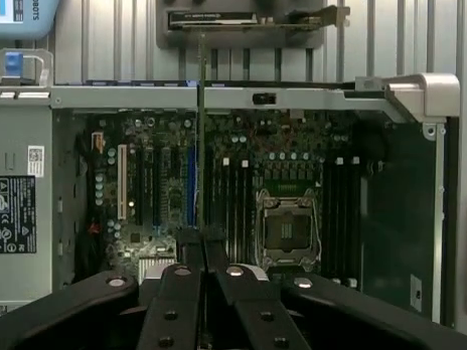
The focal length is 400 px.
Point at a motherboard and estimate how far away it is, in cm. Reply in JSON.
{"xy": [279, 172], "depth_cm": 47.7}
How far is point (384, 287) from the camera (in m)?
0.429
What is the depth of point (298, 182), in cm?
48.0
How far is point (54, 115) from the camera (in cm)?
32.7
